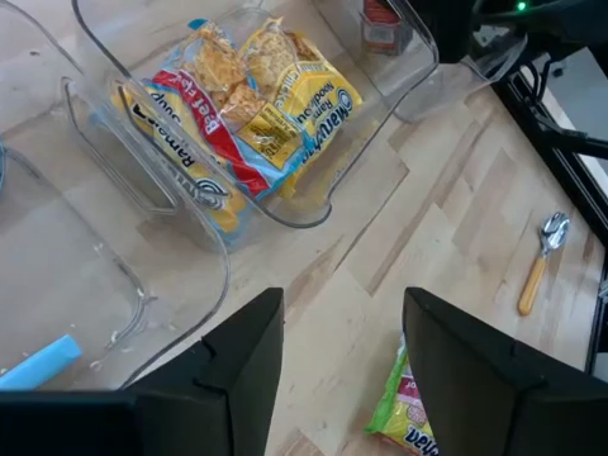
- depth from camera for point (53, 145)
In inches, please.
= 10
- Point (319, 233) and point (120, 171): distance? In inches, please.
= 6
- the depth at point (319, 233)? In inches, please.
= 14
